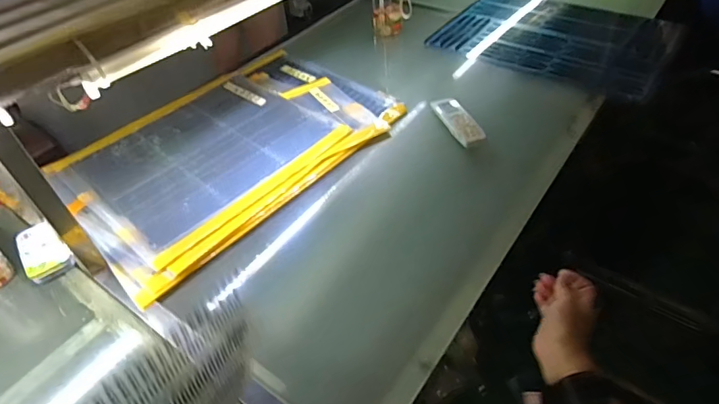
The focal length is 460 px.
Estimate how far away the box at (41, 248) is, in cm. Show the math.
Edges: (31, 226), (57, 275)
Physical span ~ 8.9 cm
Span in the image = sqrt((57 - 31)**2 + (275 - 226)**2) = 55 px
Depth = focal length * physical span / span in the image = 460 * 8.9 / 55 = 74.4 cm
